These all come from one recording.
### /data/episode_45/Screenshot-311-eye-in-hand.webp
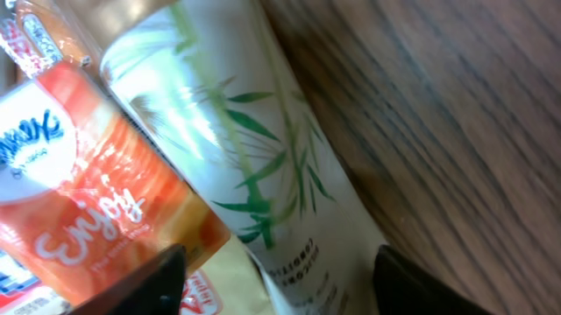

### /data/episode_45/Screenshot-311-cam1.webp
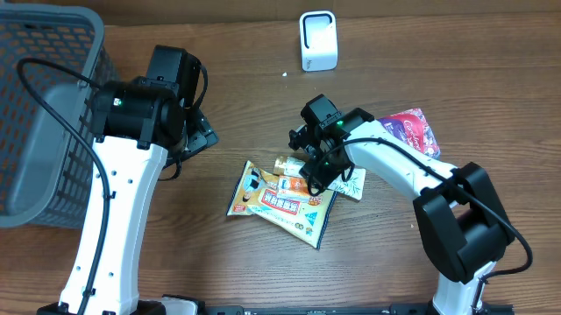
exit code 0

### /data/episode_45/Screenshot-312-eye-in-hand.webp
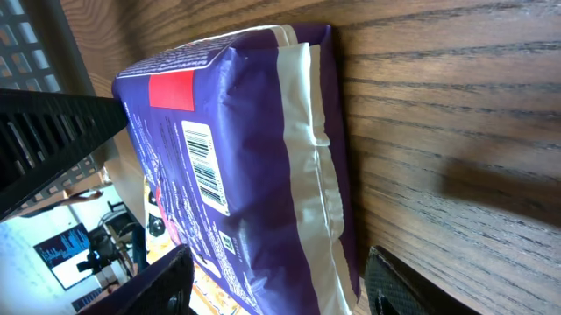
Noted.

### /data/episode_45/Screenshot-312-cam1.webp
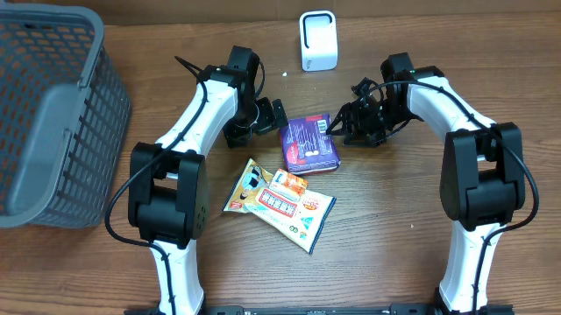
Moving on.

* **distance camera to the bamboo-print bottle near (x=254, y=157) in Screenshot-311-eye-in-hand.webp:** 6.9cm
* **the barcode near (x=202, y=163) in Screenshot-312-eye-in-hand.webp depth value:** 10.2cm
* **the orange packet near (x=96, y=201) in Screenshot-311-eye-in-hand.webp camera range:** 9.0cm
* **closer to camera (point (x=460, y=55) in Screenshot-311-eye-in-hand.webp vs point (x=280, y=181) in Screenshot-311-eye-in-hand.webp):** point (x=280, y=181) in Screenshot-311-eye-in-hand.webp
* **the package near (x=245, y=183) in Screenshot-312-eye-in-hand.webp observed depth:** 9.1cm
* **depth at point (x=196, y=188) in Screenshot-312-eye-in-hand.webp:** 11.2cm
